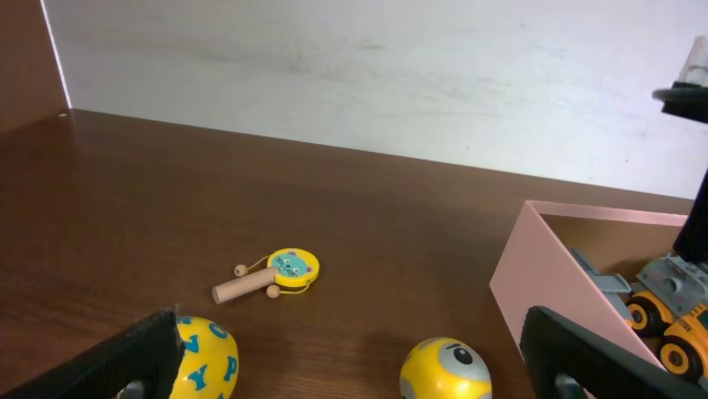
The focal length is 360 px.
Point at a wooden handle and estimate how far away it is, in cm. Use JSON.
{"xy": [237, 287], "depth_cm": 30.5}
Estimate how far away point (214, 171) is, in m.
0.50
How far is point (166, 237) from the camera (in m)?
0.37
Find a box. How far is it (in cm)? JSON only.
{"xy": [623, 237], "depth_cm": 33.2}
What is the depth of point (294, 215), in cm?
43.4
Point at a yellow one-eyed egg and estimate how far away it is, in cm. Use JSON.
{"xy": [444, 371], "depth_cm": 21.6}
